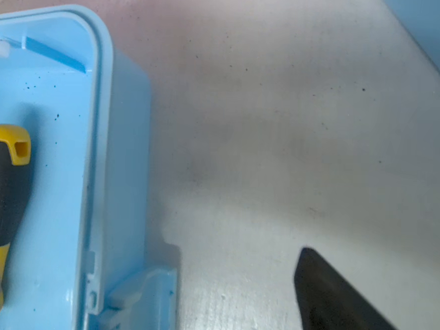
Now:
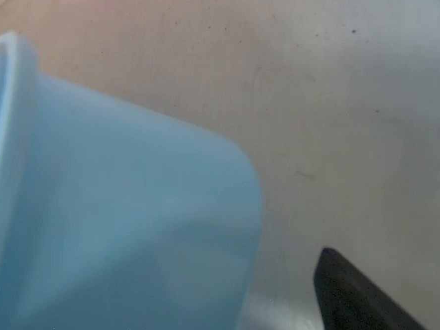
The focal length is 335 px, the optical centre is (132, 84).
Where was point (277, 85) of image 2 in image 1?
[293, 129]
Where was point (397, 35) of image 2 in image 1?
[399, 98]
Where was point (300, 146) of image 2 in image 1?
[311, 185]
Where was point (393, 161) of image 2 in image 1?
[389, 206]
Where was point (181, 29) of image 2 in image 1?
[202, 64]
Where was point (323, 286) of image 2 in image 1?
on the gripper
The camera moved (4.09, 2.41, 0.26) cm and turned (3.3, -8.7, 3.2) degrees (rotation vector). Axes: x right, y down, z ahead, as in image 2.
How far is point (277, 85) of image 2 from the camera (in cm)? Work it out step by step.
Same point in image 1: (293, 129)
Lens distortion: small
Corrected for the turn = (293, 129) rotated by (-3.3, 8.7, -3.2) degrees = (366, 142)
Disparity in x = 366 − 277 = 89 px
Pixels from centre = 366 − 132 = 234 px
Depth = (focal length × move right − pixels from centre × move ahead) / disparity = (335 × 4.09 − 234 × 0.26) / 89 = (1370.15 − 60.84) / 89 = 1309.31 / 89 = 14.7 cm
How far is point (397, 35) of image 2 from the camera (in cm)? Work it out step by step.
Same point in image 1: (399, 98)
Lens distortion: small
Corrected for the turn = (399, 98) rotated by (-3.3, 8.7, -3.2) degrees = (497, 102)
Disparity in x = 497 − 397 = 100 px
Pixels from centre = 497 − 132 = 365 px
Depth = (focal length × move right − pixels from centre × move ahead) / disparity = (335 × 4.09 − 365 × 0.26) / 100 = (1370.15 − 94.9) / 100 = 1275.25 / 100 = 12.8 cm
